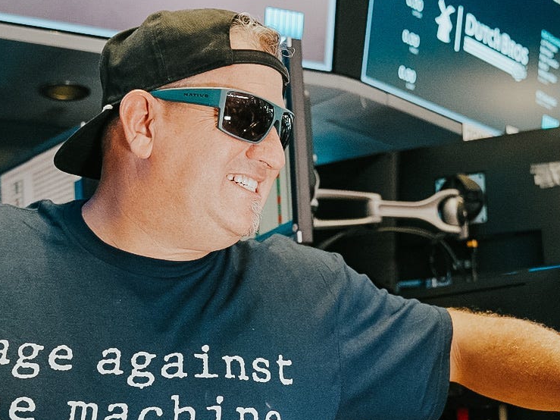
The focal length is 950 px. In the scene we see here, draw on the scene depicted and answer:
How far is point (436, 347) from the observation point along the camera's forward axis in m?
1.60

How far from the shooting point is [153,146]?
162 centimetres

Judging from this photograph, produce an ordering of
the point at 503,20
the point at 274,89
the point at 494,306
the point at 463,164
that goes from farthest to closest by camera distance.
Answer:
the point at 503,20 → the point at 463,164 → the point at 494,306 → the point at 274,89

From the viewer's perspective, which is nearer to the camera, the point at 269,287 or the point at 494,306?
the point at 269,287

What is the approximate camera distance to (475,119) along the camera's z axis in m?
3.62

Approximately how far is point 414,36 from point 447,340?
1917 millimetres

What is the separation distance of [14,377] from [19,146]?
213cm

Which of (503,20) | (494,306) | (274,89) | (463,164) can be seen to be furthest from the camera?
(503,20)

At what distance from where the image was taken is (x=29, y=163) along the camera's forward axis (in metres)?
2.60

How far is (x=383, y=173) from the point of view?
2.76 meters

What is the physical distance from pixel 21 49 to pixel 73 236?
1117 mm

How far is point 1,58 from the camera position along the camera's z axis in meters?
2.54

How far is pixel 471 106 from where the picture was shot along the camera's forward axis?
3618 mm

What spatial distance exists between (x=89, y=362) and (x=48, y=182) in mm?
1213

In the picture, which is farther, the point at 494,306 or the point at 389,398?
the point at 494,306

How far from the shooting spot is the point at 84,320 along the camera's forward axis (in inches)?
55.9

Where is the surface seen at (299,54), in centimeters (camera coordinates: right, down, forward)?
(5, -37, 230)

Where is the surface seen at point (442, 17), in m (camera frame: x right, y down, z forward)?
(0.58, -0.69, 3.48)

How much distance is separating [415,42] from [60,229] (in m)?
2.07

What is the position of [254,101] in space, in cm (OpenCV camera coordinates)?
(-4, -18, 161)

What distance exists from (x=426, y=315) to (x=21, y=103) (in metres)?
1.75

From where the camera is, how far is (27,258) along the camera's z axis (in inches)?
58.0
